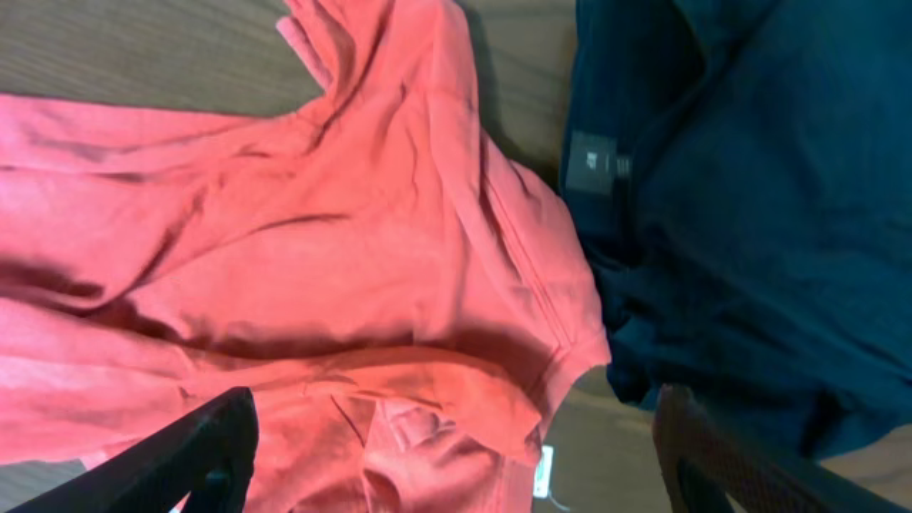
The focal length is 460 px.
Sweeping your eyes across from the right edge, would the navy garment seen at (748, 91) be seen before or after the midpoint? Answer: before
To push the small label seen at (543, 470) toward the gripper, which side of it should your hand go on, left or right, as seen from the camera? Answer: right
